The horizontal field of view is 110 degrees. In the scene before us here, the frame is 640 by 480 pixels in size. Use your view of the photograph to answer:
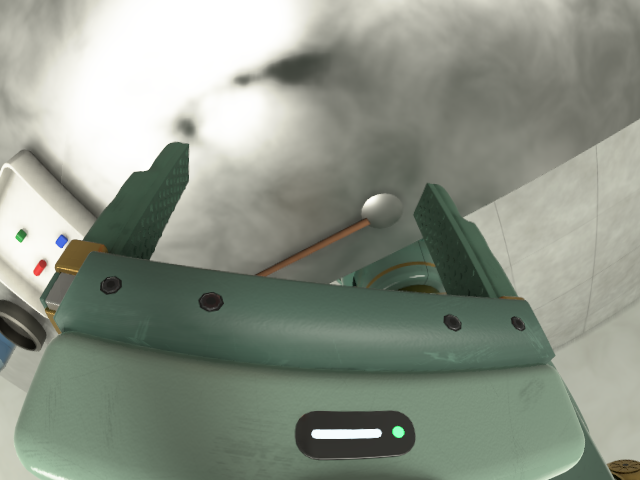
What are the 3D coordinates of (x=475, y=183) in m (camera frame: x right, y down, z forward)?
(0.127, -0.046, 0.249)

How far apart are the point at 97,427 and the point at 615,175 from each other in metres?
1.971

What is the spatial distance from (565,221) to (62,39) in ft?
6.225

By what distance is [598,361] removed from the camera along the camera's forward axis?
1971 mm

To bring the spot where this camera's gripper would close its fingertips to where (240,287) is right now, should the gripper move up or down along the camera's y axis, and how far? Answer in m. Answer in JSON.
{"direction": "down", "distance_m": 0.037}

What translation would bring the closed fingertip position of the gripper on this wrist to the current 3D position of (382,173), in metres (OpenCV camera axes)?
(0.051, -0.022, 0.091)

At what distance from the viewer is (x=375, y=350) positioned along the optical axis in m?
0.058

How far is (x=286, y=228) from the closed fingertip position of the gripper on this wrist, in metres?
0.123

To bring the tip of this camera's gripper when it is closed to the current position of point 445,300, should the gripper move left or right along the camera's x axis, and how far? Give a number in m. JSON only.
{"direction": "right", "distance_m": 0.034}

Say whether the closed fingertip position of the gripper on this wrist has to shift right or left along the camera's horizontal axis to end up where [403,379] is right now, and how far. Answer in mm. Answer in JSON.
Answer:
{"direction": "right", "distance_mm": 20}

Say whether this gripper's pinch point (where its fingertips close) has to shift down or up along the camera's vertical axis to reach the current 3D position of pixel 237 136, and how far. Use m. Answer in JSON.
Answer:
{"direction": "up", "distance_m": 0.043}

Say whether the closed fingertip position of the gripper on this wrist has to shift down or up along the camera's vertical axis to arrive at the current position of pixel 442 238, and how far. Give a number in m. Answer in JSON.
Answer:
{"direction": "down", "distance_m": 0.027}

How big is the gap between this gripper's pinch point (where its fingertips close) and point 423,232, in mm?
59

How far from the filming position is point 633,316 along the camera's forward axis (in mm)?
1950

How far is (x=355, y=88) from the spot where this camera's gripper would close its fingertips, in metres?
0.090

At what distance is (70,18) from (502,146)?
0.332 meters

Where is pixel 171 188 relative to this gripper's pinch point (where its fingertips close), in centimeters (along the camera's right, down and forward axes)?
(-5.2, 0.8, -3.1)

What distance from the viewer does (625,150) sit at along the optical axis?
111.2cm

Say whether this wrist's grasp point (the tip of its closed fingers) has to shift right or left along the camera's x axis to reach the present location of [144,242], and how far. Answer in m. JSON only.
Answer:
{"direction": "left", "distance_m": 0.052}

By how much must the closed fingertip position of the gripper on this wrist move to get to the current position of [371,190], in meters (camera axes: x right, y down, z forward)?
(0.044, -0.010, 0.100)
